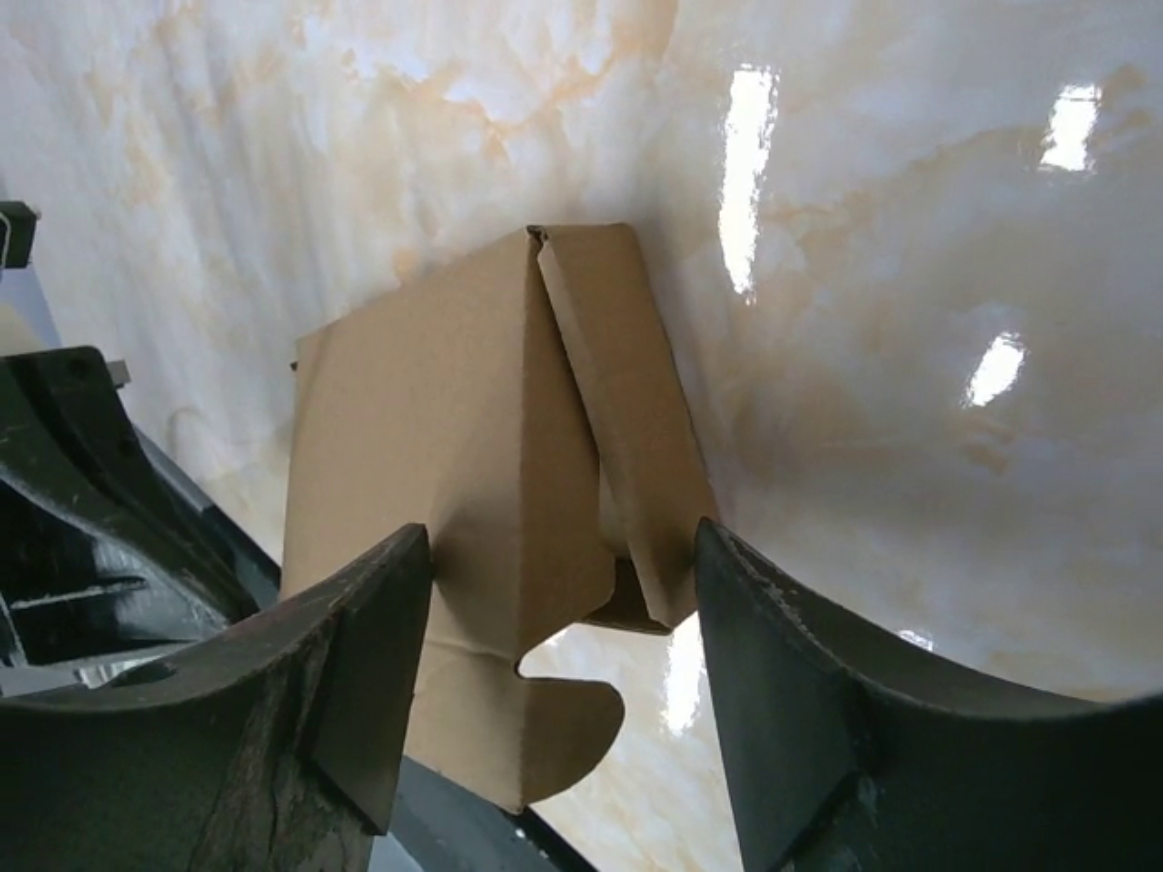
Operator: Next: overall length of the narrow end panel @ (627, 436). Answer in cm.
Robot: I'd say 8 centimetres.
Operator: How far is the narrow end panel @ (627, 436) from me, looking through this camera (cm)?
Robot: The camera is 14 centimetres from the narrow end panel @ (627, 436).
